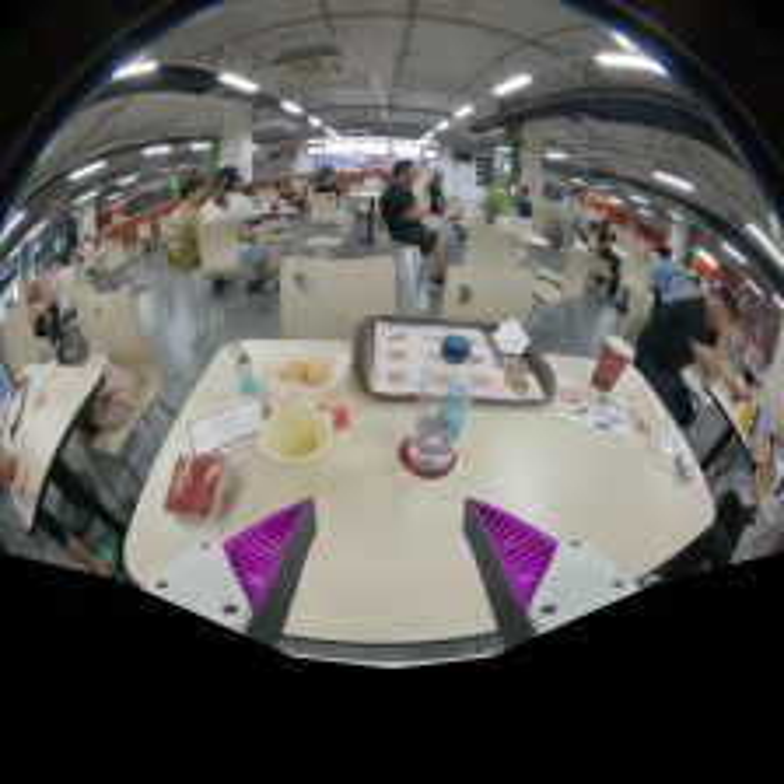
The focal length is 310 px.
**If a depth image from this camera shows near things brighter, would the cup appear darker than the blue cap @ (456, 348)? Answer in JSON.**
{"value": "yes"}

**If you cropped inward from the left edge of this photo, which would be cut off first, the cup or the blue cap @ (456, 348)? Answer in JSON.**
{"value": "the blue cap"}

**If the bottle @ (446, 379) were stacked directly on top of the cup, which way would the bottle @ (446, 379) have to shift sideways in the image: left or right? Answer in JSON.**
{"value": "right"}

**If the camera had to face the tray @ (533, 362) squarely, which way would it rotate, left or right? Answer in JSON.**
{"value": "right"}

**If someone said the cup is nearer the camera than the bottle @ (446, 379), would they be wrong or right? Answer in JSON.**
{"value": "wrong"}

